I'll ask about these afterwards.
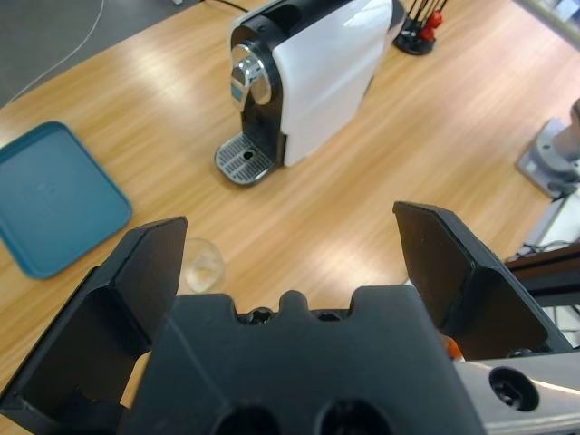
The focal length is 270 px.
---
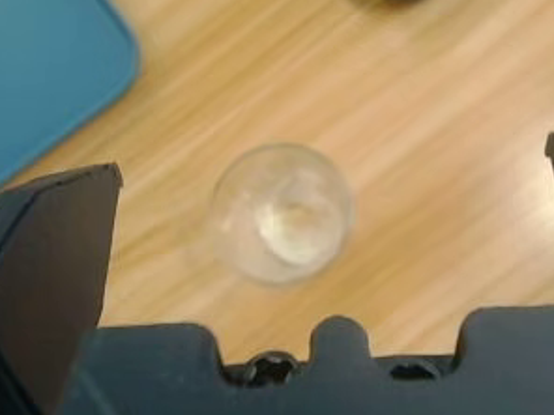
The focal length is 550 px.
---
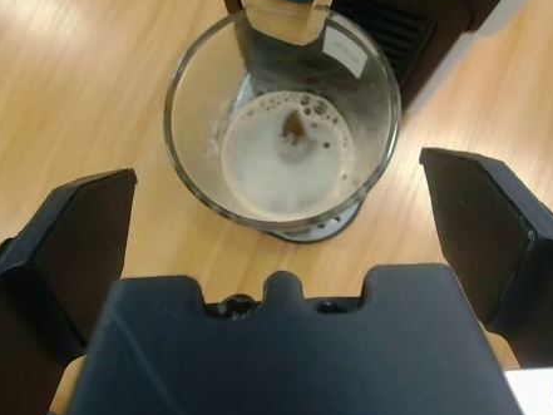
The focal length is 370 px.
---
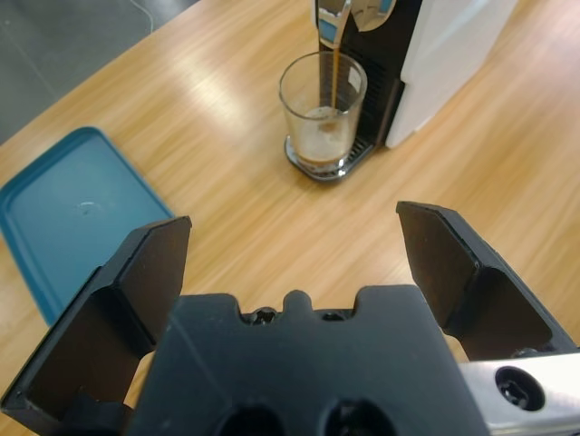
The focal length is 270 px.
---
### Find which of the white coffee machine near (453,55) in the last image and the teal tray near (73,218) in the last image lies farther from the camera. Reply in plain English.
Between the white coffee machine near (453,55) in the last image and the teal tray near (73,218) in the last image, the more distant from the lens is the teal tray.

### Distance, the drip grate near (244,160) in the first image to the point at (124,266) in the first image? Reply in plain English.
The vector from the drip grate near (244,160) in the first image to the point at (124,266) in the first image has a length of 38.3 cm.

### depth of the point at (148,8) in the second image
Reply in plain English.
The distance between the lens and the point at (148,8) in the second image is 38.4 cm.

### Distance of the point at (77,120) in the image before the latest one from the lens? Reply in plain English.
The camera depth at the point at (77,120) in the image before the latest one is 23.2 cm.

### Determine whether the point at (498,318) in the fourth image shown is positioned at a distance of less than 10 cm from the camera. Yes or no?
yes

